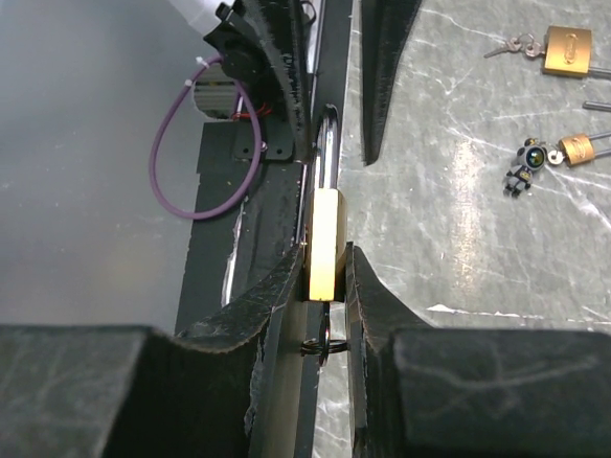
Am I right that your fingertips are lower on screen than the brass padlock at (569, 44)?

yes

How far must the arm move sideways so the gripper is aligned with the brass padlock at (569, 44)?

right 25.7 cm

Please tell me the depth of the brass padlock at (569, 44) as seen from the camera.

about 45.4 cm

